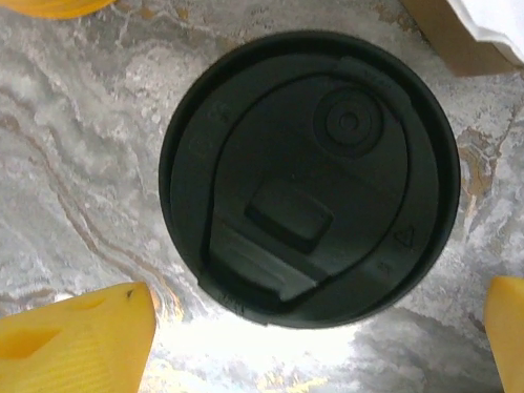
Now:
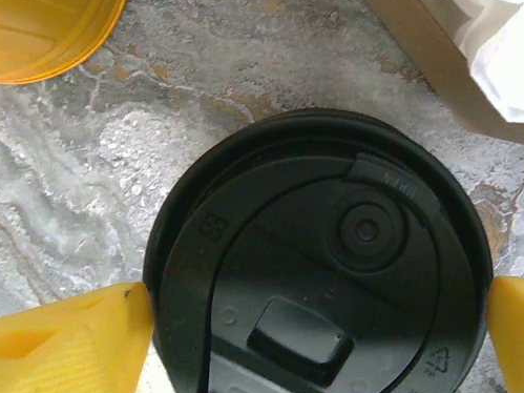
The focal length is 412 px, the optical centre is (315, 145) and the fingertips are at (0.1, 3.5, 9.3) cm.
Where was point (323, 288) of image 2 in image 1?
[309, 169]
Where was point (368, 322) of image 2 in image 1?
[346, 200]
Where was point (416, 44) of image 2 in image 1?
out of view
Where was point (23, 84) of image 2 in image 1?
[62, 19]
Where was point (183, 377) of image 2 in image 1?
[187, 241]
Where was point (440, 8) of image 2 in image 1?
out of view
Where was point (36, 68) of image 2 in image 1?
[74, 1]
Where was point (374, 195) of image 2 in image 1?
[356, 93]
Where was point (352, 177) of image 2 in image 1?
[337, 73]
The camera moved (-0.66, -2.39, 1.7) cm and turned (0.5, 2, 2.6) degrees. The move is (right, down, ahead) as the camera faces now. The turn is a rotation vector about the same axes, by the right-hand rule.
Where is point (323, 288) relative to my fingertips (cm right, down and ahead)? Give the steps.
Same point in image 1: (309, 169)
Lens distortion: small
Corrected for the turn = (309, 169) rotated by (-0.5, -2, -2.6) degrees = (296, 173)
Disparity in y = 173 − 288 = -115 px
Pixels from centre = 173 − 145 = 28 px
Depth = (focal length × move down − pixels from centre × move ahead) / disparity = (412 × (-2.39) − 28 × 1.7) / (-115) = (-984.68 − 47.6) / (-115) = -1032.28 / (-115) = 9.0 cm
Right of the camera = (x − centre x) × depth / focal length = (323 − 315) × 9.0 / 412 = 0.2 cm
Down from the camera = (y − centre y) × depth / focal length = (288 − 145) × 9.0 / 412 = 3.1 cm
From the fingertips = (right, down, depth) − fingertips = (0.2, 3.1, 9.0) − (0.1, 3.5, 9.3) = (0.1, -0.4, -0.3) cm
Between the fingers? yes
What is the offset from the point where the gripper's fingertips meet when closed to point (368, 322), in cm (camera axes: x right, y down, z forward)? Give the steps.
Same point in image 1: (346, 200)
Lens distortion: small
Corrected for the turn = (346, 200) rotated by (-0.5, -2, -2.6) degrees = (334, 202)
Disparity in y = 202 − 322 = -120 px
Pixels from centre = 202 − 145 = 57 px
Depth = (focal length × move down − pixels from centre × move ahead) / disparity = (412 × (-2.39) − 57 × 1.7) / (-120) = (-984.68 − 96.9) / (-120) = -1081.58 / (-120) = 9.0 cm
Right of the camera = (x − centre x) × depth / focal length = (368 − 315) × 9.0 / 412 = 1.2 cm
Down from the camera = (y − centre y) × depth / focal length = (322 − 145) × 9.0 / 412 = 3.9 cm
From the fingertips = (right, down, depth) − fingertips = (1.2, 3.9, 9.0) − (0.1, 3.5, 9.3) = (1.1, 0.4, -0.3) cm
Between the fingers? yes
